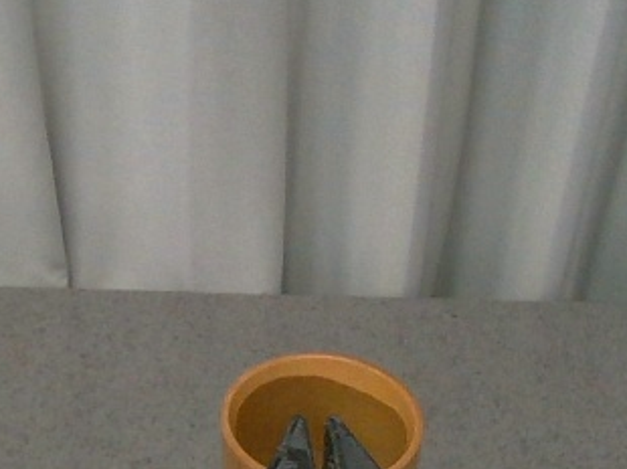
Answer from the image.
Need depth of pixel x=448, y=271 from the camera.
69.9 centimetres

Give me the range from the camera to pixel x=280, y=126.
59.1 centimetres

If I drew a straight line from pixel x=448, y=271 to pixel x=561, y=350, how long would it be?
12.8 centimetres

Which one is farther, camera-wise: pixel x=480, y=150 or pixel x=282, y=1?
pixel x=480, y=150

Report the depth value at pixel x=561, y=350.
60.3 centimetres

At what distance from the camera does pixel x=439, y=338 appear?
60.6 centimetres

